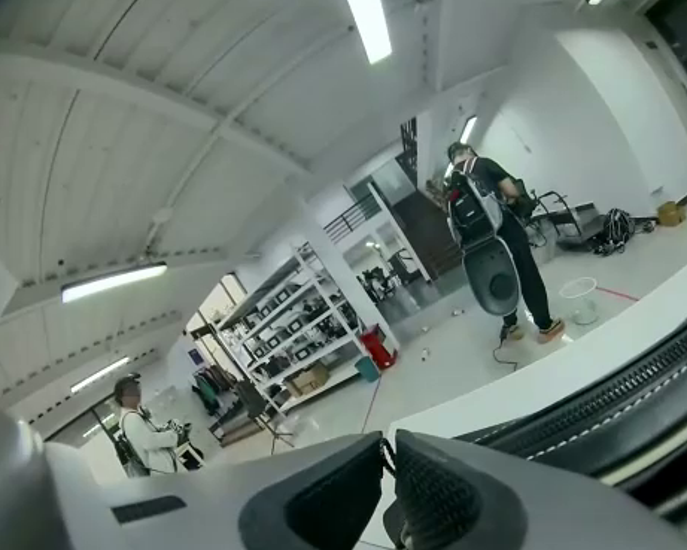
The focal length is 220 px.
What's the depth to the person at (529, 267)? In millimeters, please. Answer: 1168 millimeters, roughly.
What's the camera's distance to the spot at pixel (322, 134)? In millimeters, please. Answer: 2551 millimeters or so.
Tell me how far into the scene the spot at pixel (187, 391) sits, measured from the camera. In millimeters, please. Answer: Around 4146 millimeters.
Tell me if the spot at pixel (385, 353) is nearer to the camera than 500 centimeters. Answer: yep
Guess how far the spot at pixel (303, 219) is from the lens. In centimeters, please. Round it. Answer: That's 305 centimeters.
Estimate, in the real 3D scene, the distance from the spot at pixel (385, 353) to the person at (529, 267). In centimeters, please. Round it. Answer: ~183 centimeters
